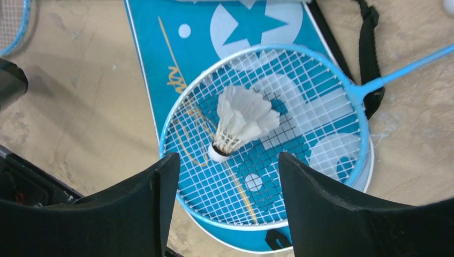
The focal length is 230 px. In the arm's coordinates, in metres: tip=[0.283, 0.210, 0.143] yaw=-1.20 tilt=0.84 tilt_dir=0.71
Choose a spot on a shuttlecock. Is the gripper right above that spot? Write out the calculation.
Shuttlecock: at (248, 118)
Spot straight below the gripper: (258, 138)
Error right in the image ≈ -0.009 m
Error up in the image ≈ 0.020 m
Image right, in the arm's axes = (cos(yaw), sin(yaw)) = (cos(-1.20), sin(-1.20)) = (0.362, -0.932)
Image up, in the arm's axes = (-sin(yaw), cos(yaw)) = (0.932, 0.362)
Move = error right × image right + error up × image up = -0.009 × (0.362, -0.932) + 0.020 × (0.932, 0.362) = (0.015, 0.016) m
New position = tip + move = (0.283, 0.210) + (0.015, 0.016) = (0.298, 0.226) m
Length of the move = √(0.015² + 0.016²) = 0.022 m
Lined up (within 0.02 m)? 0.022 ≥ 0.02, so no
